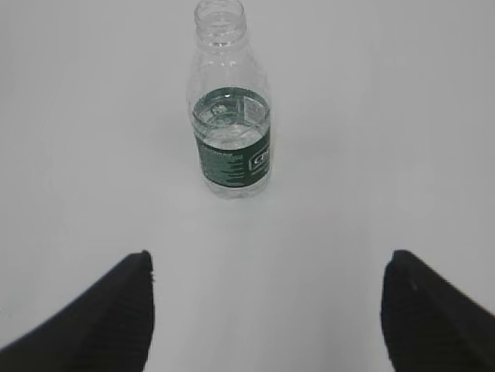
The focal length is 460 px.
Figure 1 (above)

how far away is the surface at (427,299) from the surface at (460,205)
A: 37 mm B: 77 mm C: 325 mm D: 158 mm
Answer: C
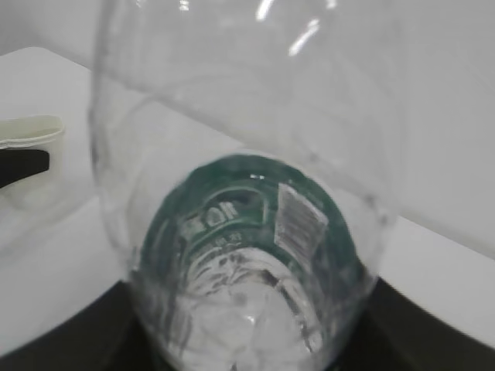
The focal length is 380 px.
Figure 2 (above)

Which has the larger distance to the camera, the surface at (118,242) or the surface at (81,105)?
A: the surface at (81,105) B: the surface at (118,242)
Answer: A
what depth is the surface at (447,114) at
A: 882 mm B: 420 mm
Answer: B
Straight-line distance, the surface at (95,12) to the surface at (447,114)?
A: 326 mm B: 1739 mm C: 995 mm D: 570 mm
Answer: D
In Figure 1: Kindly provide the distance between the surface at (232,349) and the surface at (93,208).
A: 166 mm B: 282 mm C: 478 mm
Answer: A
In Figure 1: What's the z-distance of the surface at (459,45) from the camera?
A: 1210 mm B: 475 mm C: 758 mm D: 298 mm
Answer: B
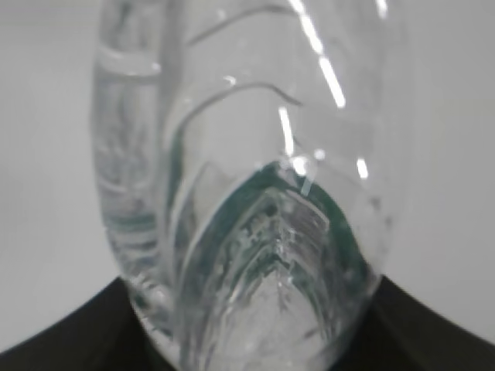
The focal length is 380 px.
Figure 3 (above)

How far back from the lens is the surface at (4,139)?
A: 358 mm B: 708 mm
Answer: A
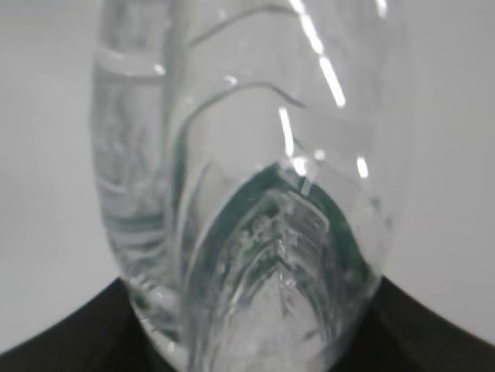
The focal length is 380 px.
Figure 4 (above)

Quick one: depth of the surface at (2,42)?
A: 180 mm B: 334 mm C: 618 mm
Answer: B
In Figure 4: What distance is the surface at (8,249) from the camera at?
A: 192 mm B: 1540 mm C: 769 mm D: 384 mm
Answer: D
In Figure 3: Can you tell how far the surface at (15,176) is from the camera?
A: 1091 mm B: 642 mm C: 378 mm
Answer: C
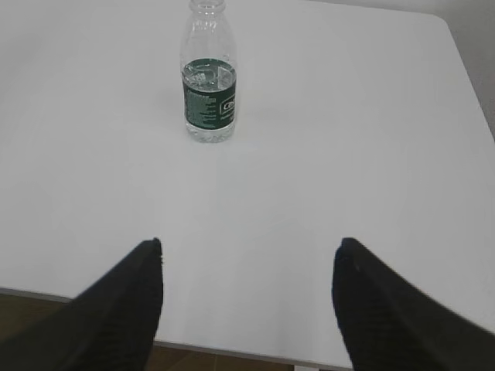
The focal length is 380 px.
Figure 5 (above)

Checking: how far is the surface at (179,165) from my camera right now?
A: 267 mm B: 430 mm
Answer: B
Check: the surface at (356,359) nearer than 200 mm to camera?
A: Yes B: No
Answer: A
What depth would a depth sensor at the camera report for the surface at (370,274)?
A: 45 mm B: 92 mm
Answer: B
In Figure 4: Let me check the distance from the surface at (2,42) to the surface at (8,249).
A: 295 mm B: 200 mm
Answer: B
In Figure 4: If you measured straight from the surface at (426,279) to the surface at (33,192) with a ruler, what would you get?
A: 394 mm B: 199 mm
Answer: A
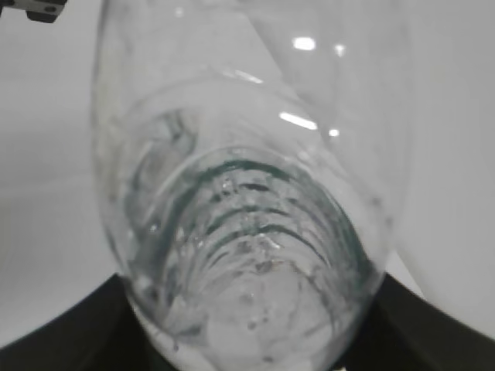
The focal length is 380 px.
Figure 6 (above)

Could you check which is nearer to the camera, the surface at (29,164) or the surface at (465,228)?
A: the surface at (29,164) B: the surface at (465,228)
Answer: A
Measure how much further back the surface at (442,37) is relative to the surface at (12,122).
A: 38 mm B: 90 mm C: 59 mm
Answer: B
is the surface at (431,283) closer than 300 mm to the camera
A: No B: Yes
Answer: A
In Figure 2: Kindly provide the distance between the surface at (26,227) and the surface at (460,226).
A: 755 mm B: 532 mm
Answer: B
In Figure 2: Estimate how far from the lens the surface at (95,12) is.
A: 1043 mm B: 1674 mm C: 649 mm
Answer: C
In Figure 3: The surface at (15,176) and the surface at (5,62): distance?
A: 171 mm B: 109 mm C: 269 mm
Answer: B
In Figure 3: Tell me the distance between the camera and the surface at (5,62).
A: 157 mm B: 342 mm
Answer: B
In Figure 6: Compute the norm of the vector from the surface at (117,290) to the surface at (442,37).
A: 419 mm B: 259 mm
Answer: A
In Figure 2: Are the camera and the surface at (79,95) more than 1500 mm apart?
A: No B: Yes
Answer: A
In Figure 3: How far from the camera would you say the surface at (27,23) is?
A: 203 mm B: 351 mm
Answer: B
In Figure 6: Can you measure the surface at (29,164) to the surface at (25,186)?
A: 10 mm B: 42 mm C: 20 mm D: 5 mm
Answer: C
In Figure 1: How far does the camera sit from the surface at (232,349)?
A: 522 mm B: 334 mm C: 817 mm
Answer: B
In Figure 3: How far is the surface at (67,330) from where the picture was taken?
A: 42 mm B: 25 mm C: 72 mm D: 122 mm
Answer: C
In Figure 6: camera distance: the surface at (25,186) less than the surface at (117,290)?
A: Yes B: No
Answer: B
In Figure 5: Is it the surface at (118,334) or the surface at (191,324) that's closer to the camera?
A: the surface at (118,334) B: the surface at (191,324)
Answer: A
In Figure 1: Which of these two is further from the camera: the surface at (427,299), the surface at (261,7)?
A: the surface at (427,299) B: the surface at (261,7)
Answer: B
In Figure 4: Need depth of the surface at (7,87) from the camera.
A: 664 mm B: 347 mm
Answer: B
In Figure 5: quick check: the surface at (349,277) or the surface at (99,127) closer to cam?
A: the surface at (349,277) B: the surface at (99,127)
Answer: A
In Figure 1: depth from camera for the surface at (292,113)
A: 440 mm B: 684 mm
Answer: A
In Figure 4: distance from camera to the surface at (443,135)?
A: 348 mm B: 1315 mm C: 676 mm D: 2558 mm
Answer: A
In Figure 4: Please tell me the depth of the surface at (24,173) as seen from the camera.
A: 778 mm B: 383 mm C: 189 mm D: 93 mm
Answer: B
